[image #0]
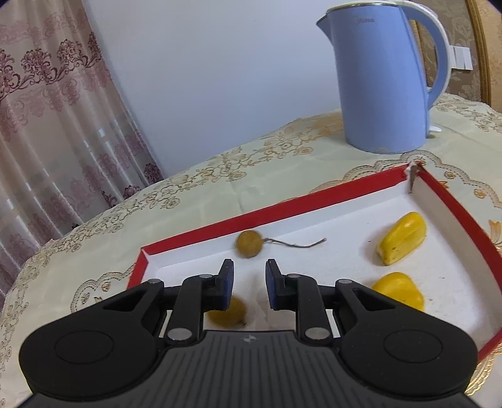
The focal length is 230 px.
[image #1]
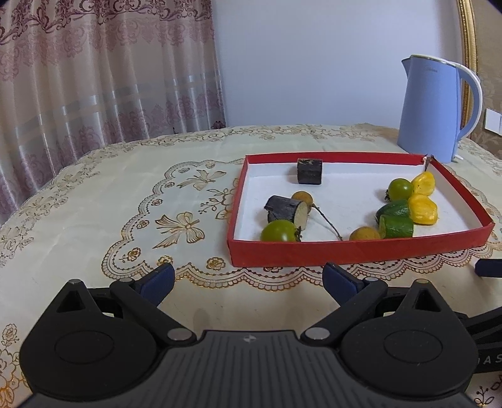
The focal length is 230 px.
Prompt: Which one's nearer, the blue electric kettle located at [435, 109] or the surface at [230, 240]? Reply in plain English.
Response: The surface at [230, 240], by the look of it.

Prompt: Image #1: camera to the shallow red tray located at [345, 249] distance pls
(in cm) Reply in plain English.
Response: Estimated at 18.5 centimetres.

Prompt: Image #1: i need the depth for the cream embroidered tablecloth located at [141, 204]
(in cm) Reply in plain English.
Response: 31.6 centimetres or so.

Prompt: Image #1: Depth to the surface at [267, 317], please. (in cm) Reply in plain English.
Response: The depth is 16.4 centimetres.

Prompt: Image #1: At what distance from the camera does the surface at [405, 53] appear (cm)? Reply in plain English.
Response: Approximately 69.5 centimetres.

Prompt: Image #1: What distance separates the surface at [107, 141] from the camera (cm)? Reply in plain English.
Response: 75.4 centimetres, roughly.

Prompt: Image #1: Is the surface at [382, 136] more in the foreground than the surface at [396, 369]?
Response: Nope

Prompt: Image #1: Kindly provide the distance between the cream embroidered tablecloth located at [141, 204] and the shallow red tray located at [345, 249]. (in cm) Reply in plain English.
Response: That's roughly 27.4 centimetres.

